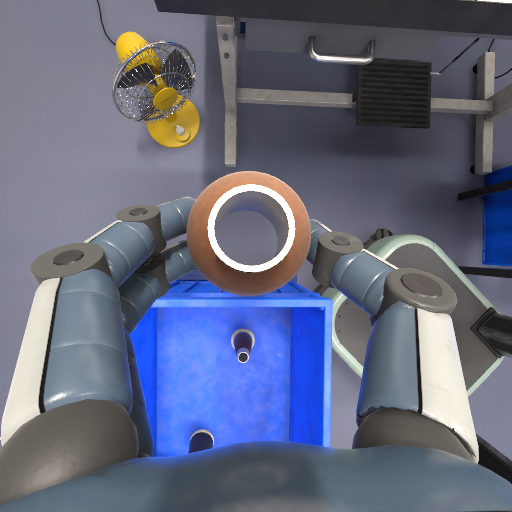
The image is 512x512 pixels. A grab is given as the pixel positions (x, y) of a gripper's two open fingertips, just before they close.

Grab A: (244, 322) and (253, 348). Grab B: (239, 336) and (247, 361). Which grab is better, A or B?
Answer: B

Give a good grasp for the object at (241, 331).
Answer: [[228, 348], [258, 347]]

